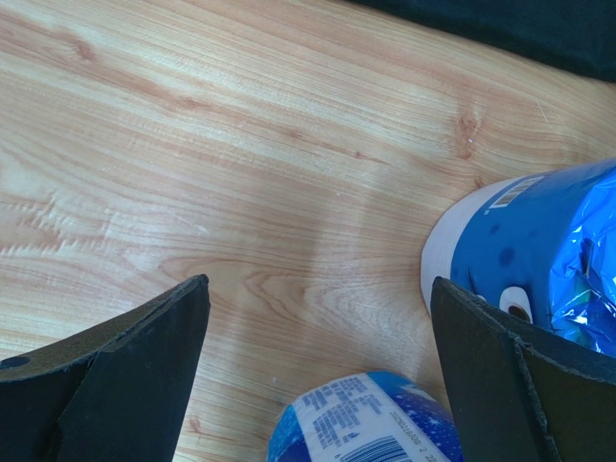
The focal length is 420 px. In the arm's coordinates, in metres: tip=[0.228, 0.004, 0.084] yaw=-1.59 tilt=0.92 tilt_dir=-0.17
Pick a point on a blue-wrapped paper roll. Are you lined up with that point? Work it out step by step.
Blue-wrapped paper roll: at (585, 244)
Spot straight below the gripper: (291, 274)
Offset right in the image ≈ 0.085 m
Offset up in the image ≈ 0.016 m
Image right, in the arm's axes = (cos(yaw), sin(yaw)) = (cos(-1.59), sin(-1.59)) = (-0.019, -1.000)
Image up, in the arm's axes = (-sin(yaw), cos(yaw)) = (1.000, -0.019)
Move = offset right × image right + offset up × image up = 0.085 × (-0.019, -1.000) + 0.016 × (1.000, -0.019) = (0.014, -0.085) m
Target = tip + move = (0.228, 0.004) + (0.014, -0.085) = (0.242, -0.081) m
Distance to move = √(0.014² + (-0.085)²) = 0.086 m
Lined up (within 0.02 m)? 0.086 ≥ 0.02, so no
